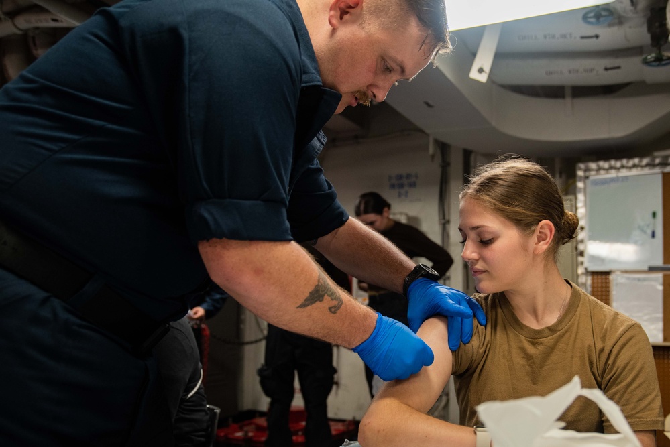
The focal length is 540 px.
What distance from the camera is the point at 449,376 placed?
51.9 inches

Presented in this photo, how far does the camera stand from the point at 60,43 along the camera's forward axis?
2.74 ft

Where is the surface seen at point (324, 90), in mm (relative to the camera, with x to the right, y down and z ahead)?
(-18, -223, 906)

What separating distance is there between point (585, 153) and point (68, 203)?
4.48 metres

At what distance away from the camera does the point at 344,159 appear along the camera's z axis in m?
5.39

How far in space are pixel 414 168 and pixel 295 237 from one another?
3784mm

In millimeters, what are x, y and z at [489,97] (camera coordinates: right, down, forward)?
(1155, -944, 4031)

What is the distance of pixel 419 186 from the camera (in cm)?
497

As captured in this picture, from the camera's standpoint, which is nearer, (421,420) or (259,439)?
(421,420)

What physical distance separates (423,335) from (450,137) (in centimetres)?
330

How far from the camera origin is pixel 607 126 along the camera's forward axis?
4.04 meters

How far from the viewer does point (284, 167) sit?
0.78 metres

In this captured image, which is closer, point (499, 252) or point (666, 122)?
point (499, 252)

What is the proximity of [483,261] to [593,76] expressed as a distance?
2.90m

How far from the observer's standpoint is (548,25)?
3355 mm

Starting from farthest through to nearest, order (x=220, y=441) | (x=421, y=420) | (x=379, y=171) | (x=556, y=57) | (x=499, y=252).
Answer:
(x=379, y=171) > (x=220, y=441) > (x=556, y=57) > (x=499, y=252) > (x=421, y=420)

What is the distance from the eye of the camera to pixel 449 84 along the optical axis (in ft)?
11.1

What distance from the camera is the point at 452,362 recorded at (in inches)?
51.9

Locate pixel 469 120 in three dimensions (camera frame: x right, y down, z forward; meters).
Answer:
(0.99, -0.76, 3.98)

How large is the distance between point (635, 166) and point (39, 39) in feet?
13.1

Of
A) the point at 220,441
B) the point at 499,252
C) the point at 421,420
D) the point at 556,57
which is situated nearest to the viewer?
the point at 421,420

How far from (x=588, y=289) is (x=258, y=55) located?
3.81 metres
